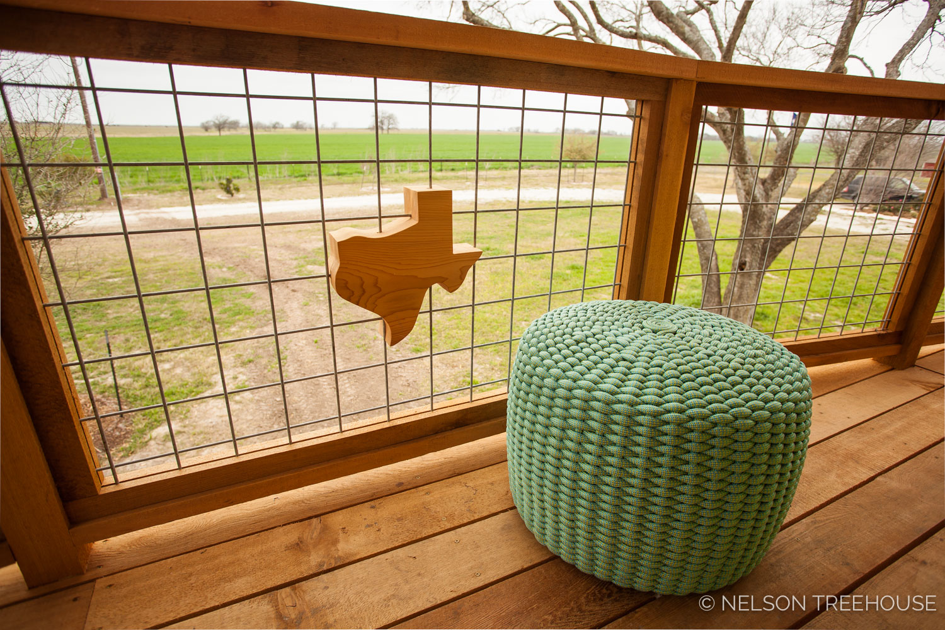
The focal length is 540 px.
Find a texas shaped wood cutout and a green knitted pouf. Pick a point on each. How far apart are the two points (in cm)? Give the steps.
Texas shaped wood cutout: at (402, 260), depth ≈ 106.4 cm
Green knitted pouf: at (655, 442), depth ≈ 81.9 cm
Gap across the image ≈ 51.8 cm
Depth gap = 106.4 - 81.9 = 24.5 cm
Total distance = sqrt(gap across the image^2 + depth gap^2) = sqrt(51.8^2 + 24.5^2) = 57.3 cm
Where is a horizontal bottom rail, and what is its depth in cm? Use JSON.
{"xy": [280, 469], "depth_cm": 111.4}
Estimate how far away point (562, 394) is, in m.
0.887
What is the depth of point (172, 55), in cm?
84.4
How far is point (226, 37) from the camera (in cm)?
86.8
